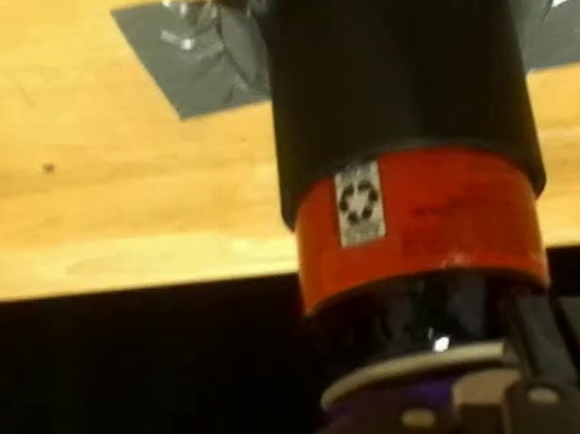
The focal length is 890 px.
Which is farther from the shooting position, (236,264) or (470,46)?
(236,264)

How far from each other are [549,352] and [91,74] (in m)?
0.220

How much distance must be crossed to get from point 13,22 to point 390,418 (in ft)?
0.703

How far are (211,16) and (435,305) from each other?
0.127 metres

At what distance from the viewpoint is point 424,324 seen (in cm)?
21.8

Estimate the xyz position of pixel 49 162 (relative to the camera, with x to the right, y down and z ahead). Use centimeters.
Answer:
(-9.6, -2.2, 37.2)

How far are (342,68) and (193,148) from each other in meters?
0.137

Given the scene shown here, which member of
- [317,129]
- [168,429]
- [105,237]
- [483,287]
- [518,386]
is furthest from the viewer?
[168,429]

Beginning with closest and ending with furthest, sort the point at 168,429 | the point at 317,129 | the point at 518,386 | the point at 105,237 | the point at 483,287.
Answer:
the point at 518,386 < the point at 483,287 < the point at 317,129 < the point at 105,237 < the point at 168,429

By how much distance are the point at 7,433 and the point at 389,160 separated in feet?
1.891

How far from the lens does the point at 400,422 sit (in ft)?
0.385

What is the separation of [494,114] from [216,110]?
131 millimetres

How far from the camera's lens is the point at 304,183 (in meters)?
0.245

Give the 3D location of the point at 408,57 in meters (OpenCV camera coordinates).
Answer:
(0.032, -0.044, 0.241)

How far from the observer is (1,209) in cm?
40.6

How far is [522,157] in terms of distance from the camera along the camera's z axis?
0.786 ft

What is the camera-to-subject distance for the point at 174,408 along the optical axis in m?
0.728

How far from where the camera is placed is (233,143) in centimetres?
37.2

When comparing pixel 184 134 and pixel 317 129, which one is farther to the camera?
pixel 184 134

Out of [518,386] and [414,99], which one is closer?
[518,386]

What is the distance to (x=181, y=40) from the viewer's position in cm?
29.9

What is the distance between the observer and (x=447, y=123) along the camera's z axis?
0.766 feet

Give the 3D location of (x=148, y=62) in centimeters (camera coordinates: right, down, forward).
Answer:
(-4.7, -5.2, 30.9)
